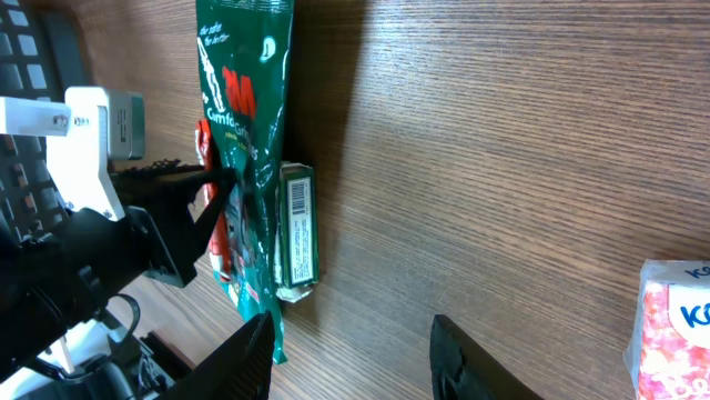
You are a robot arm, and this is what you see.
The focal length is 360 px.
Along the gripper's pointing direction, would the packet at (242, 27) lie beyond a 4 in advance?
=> Yes
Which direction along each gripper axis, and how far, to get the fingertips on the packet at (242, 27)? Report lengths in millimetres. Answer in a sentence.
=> In the gripper frame, the offset from the fingertips to the packet at (242, 27) is 70 mm left, 76 mm up and 177 mm forward.
